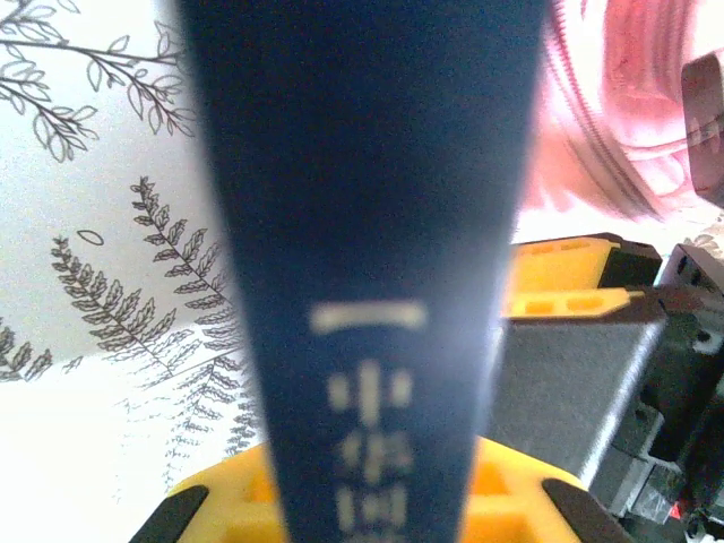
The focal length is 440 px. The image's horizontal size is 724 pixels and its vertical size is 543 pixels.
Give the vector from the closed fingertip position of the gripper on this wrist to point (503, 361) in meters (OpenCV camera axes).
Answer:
(0.034, -0.011, 0.021)

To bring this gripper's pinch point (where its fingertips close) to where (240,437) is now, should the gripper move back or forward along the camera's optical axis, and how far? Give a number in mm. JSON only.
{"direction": "forward", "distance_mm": 45}

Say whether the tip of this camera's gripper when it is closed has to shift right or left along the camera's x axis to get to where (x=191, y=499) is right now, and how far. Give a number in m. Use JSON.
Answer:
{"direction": "left", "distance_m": 0.026}

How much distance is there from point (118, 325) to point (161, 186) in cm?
3.3

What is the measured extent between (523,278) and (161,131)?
0.433ft

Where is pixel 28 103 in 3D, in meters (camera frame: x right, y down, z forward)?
(-0.059, -0.029, 0.076)

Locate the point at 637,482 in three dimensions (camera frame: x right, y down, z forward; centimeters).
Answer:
(7.6, 5.9, 12.2)

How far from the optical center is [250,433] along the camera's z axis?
0.141 metres

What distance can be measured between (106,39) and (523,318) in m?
0.109

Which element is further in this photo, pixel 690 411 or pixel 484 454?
pixel 690 411

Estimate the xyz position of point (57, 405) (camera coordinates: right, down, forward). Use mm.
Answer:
(-68, 29, 96)

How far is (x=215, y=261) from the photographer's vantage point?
0.112 m

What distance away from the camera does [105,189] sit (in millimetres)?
89

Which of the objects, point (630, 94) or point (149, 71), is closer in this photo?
point (149, 71)

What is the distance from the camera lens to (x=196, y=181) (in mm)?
102

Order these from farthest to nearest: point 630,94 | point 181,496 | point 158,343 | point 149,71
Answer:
1. point 630,94
2. point 158,343
3. point 149,71
4. point 181,496

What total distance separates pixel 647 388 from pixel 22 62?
0.153 meters

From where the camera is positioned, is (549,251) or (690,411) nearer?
(690,411)

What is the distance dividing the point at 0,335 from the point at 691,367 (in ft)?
0.502

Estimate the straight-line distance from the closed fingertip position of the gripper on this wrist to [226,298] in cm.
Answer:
5.4

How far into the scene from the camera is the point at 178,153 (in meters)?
0.097

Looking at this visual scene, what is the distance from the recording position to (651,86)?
0.149 m

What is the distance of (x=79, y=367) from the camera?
3.80 inches

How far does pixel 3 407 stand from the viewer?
89 millimetres

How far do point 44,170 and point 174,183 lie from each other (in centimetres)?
2.4

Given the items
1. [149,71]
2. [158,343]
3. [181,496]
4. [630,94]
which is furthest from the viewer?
[630,94]

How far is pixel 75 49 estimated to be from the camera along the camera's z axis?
3.08 inches
